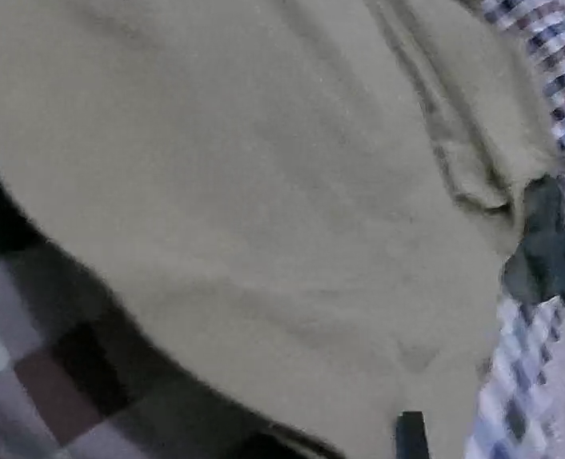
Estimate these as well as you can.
In camera coordinates, pixel (520,307) has a depth of 42.6 centimetres.
The distance between the lens and pixel (528,131) is 56.3 centimetres.
distance from pixel (438,27) to pixel (520,307) is roughly 31.1 centimetres
In this photo, of pixel (564,27) and pixel (438,27), the one closer to the camera is pixel (438,27).
Pixel (527,413) is at a depth of 30.4 centimetres.
